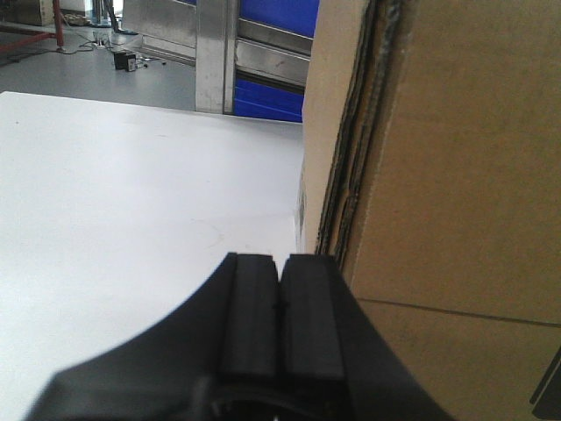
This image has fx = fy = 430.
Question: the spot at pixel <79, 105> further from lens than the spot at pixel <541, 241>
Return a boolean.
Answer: true

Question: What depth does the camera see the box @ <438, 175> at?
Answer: About 15.6 cm.

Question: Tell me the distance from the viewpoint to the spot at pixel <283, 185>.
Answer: Roughly 54.3 cm from the viewpoint.

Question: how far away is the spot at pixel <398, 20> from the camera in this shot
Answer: 13.6 cm, roughly.

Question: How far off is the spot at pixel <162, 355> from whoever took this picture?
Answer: Looks like 6.7 cm.

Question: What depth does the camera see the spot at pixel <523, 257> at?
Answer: Around 17.4 cm.

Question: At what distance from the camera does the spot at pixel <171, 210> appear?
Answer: 47.0 cm, roughly.

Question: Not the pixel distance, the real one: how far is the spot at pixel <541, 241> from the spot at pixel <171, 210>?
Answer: I'd say 36.8 cm.

